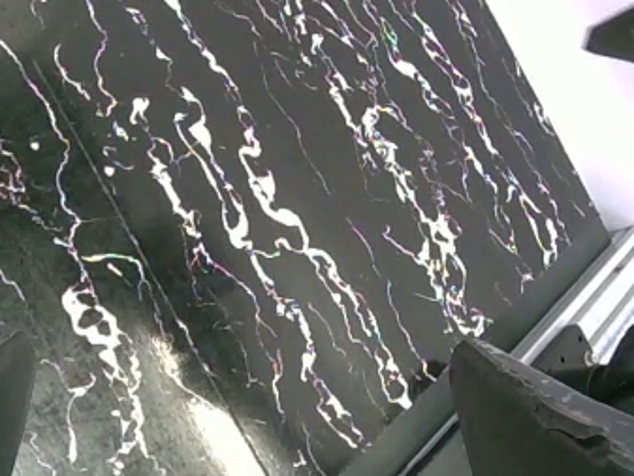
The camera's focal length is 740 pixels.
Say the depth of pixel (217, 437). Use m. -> approximately 0.457m
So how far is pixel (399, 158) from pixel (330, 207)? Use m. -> approximately 0.100m
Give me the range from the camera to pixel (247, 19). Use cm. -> approximately 57.5cm
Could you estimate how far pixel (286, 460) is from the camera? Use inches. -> approximately 19.1in
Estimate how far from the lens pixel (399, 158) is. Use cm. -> approximately 64.1cm
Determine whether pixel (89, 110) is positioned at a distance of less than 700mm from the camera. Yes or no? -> yes
